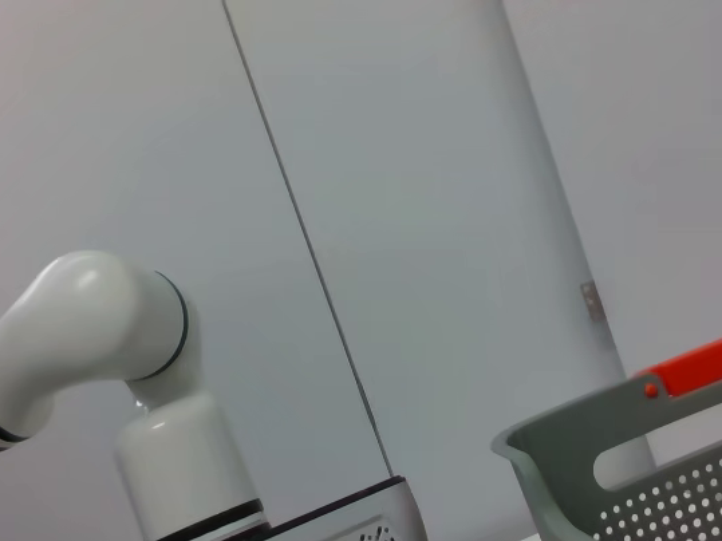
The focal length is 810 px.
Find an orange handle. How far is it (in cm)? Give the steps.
Position in the image: (718, 360)
Opposite edges: (693, 351), (706, 385)
Size in pixels = sqrt((706 - 693)^2 + (385 - 351)^2) = 36 px
Actual size ≈ 2.3 cm
Distance from the camera = focal length * actual size / size in pixels = 810 * 2.3 / 36 = 51.7 cm
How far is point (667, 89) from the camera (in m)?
0.685
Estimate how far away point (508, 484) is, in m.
0.858
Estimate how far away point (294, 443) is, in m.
0.824
